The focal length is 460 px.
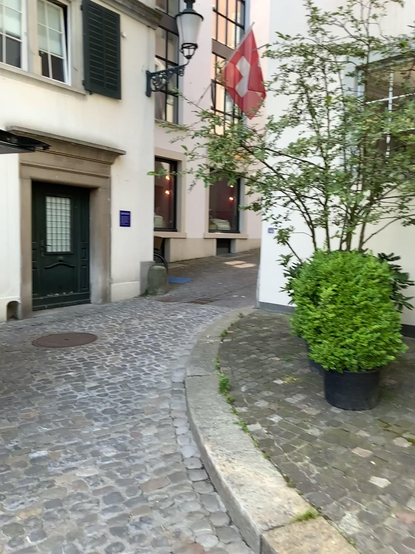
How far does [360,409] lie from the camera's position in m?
3.10

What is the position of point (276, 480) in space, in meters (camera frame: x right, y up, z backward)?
(0.34, -1.03, -2.31)

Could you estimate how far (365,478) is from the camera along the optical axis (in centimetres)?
231

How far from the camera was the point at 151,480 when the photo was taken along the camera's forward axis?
2475mm

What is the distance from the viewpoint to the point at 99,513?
86.2 inches

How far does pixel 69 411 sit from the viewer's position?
334cm

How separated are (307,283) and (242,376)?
1076mm

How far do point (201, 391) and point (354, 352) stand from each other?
47.6 inches

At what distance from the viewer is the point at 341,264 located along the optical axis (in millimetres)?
3131

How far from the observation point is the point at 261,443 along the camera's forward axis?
2699 mm

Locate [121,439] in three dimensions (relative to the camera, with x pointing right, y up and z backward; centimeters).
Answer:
(-56, -104, -294)

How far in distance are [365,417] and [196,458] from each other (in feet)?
3.76

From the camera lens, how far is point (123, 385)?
12.7 ft

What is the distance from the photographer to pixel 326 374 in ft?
11.0

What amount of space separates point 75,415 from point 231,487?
56.3 inches

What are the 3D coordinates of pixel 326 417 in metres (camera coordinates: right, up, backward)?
(0.77, -0.93, -3.01)
